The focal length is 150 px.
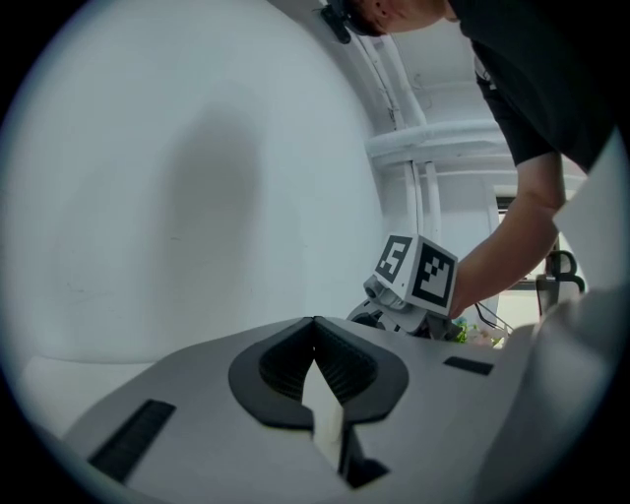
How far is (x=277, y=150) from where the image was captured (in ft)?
1.387

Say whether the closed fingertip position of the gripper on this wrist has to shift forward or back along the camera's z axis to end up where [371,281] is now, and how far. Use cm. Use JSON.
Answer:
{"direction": "forward", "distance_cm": 7.1}

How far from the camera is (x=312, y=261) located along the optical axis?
0.568 m

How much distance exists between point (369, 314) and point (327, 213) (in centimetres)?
52.1

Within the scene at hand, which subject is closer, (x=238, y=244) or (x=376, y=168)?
(x=238, y=244)

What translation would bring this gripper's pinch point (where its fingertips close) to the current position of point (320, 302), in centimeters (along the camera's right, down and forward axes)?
(1.6, 16.9, 49.9)

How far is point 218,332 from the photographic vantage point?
11.54 inches

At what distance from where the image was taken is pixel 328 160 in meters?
0.648

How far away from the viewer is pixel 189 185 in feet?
0.806

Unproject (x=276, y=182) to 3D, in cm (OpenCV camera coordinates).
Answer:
(-11.9, -21.1, 42.9)

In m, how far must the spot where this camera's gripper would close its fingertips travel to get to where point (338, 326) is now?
0.020

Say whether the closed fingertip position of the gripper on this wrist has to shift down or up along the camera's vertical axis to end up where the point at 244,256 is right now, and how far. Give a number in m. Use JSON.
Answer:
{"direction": "up", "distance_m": 0.038}

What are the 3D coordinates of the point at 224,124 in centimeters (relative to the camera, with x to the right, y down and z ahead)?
(-23.3, -32.8, 28.2)

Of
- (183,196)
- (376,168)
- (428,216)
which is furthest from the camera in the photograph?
(376,168)

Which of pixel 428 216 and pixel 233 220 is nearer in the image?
pixel 233 220

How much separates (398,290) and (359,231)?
2.774 feet

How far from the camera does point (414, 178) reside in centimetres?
108.6

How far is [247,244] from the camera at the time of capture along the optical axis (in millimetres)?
367

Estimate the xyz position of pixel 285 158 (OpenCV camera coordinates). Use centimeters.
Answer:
(-9.7, -31.1, 45.3)

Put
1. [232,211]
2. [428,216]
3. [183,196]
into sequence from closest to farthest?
[183,196] < [232,211] < [428,216]

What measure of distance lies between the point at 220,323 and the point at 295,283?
26.2 cm

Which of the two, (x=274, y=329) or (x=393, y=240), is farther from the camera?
(x=393, y=240)

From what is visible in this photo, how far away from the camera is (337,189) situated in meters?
0.711

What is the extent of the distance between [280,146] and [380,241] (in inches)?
46.12

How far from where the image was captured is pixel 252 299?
37.5 cm

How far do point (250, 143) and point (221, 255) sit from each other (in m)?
0.320

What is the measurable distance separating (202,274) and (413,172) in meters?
1.579
